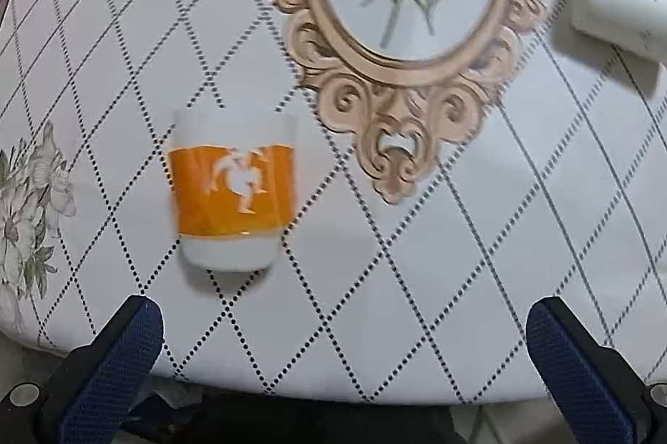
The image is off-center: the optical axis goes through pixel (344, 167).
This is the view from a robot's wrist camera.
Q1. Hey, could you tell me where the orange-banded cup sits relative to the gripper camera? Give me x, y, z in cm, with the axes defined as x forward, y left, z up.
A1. (22.7, 5.7, 0.6)

